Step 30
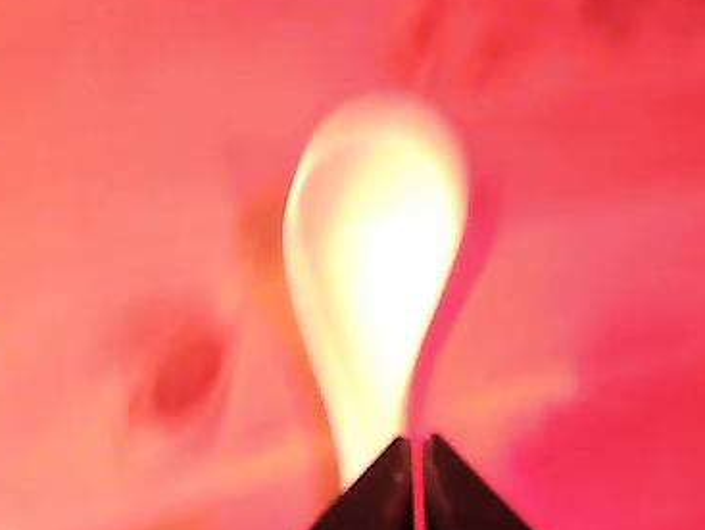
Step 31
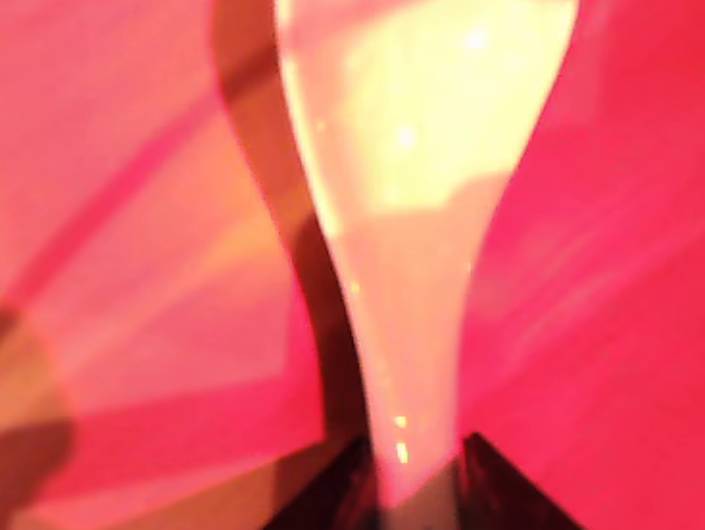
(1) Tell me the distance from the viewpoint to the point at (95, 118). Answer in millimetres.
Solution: 138 millimeters
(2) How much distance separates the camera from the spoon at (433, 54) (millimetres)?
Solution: 138 millimeters
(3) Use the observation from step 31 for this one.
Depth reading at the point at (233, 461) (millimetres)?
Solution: 141 millimeters
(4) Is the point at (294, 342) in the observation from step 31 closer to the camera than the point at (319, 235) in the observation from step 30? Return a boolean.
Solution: true
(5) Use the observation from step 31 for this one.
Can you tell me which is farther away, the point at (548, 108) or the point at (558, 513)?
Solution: the point at (548, 108)
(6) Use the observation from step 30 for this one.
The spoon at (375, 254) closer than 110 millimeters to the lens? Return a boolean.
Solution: false
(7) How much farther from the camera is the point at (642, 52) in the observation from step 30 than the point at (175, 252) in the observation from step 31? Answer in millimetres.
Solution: 166 millimeters
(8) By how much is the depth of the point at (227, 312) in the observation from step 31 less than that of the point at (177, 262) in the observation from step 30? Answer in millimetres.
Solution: 98 millimeters
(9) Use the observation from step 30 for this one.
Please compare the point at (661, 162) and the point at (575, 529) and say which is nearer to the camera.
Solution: the point at (575, 529)
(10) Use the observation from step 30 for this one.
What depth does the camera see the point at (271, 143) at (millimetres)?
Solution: 260 millimeters
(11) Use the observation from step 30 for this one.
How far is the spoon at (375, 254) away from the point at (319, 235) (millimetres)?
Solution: 16 millimeters
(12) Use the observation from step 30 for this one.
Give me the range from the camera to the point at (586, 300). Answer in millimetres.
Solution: 261 millimeters
